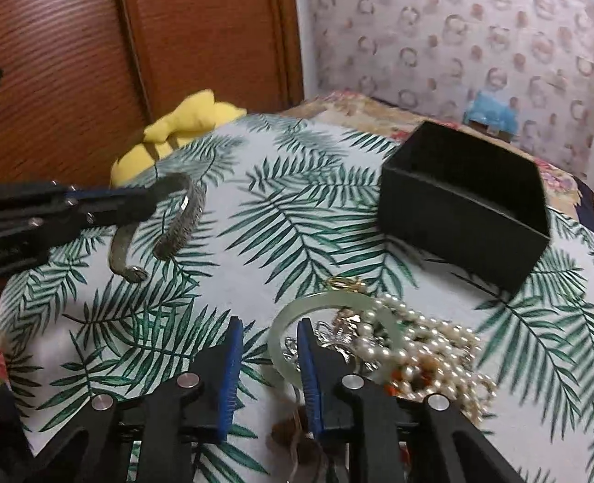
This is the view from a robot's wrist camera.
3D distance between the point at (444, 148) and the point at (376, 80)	2.002 m
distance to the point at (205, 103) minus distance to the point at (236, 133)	0.247 m
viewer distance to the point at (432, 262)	0.192 m
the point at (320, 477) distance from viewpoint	0.099 m
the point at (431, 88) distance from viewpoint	1.622 m
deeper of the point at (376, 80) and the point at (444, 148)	the point at (376, 80)
